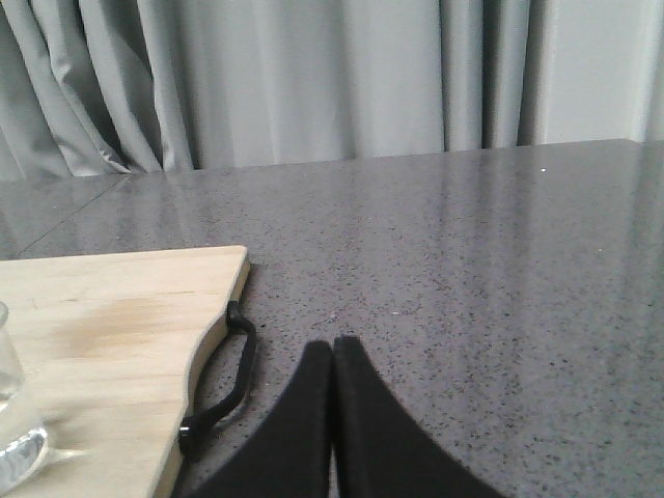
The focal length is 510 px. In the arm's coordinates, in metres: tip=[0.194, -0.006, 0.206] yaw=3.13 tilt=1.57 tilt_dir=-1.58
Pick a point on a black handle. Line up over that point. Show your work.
Black handle: at (245, 361)
Where the gripper would land: below the image
Offset right in the image: about -0.056 m
Offset up in the image: about 0.129 m
Image right, in the arm's axes = (cos(yaw), sin(yaw)) = (cos(3.13), sin(3.13)) = (-1.000, 0.012)
Image up, in the arm's axes = (-sin(yaw), cos(yaw)) = (-0.012, -1.000)
Move = offset right * image right + offset up * image up = -0.056 * (-1.000, 0.012) + 0.129 * (-0.012, -1.000) = (0.054, -0.130) m
Target = tip + move = (0.194, -0.006) + (0.054, -0.130) = (0.248, -0.136) m
Length of the move = sqrt(0.054^2 + (-0.130)^2) = 0.141 m
Lined up to begin with (within 0.02 m)? 0.141 >= 0.02, so no
